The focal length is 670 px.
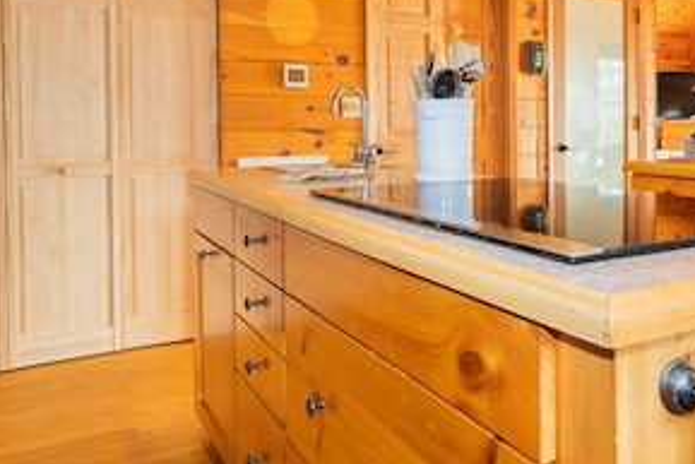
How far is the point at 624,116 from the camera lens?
14.8 feet

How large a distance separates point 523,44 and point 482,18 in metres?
0.31

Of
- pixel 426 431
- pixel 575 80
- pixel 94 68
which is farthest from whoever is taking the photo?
pixel 575 80

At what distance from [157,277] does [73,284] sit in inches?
14.9

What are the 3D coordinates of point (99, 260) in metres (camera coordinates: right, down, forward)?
(-1.17, 0.11, 3.38)

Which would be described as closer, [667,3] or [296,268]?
[296,268]

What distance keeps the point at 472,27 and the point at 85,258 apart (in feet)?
8.38

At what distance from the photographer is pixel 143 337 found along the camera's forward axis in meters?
3.52

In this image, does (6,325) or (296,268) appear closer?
(296,268)

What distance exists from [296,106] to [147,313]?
1285mm

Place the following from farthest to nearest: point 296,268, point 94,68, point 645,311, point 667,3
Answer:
1. point 667,3
2. point 94,68
3. point 296,268
4. point 645,311

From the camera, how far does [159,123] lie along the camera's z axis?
3.39 metres

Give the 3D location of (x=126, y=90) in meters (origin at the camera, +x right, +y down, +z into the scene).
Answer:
(-1.07, -0.71, 3.30)

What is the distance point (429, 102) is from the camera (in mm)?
1555

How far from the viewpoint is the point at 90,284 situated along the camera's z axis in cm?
339

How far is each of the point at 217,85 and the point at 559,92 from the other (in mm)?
2222

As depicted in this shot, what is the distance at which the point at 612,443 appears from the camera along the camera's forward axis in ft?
2.11

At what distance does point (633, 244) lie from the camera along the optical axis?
2.54 ft

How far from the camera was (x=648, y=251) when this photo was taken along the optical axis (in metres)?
0.77

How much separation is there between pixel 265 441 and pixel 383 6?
110 inches

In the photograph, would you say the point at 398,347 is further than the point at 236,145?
No

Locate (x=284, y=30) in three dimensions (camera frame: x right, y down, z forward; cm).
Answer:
(-33, -109, 350)

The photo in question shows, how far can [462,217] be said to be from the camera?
998 millimetres
